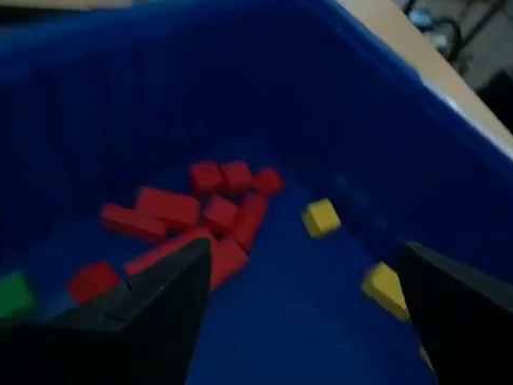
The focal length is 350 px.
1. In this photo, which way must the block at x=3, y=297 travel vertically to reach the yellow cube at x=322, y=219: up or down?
Up
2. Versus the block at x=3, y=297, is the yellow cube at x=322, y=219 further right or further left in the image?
Right
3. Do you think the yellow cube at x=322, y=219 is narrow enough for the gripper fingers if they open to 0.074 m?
Yes
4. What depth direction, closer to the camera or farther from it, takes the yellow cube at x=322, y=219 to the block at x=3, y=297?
Closer
